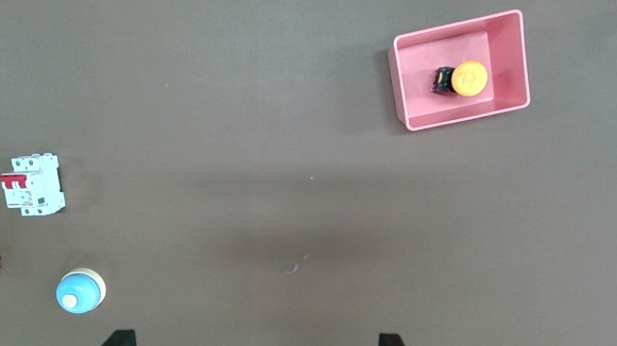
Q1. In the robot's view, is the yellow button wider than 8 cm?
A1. Nope.

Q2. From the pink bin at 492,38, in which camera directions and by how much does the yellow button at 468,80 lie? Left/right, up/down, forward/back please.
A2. 5.5 cm left; 6.8 cm down; 5.7 cm back.

